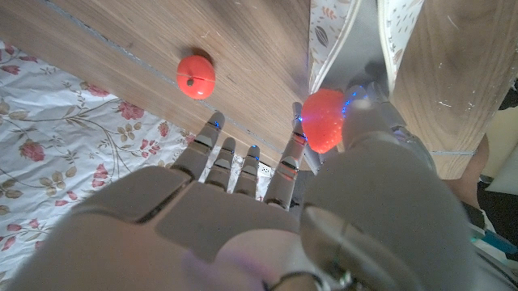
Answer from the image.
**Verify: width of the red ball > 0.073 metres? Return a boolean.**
false

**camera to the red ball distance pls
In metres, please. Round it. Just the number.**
0.26

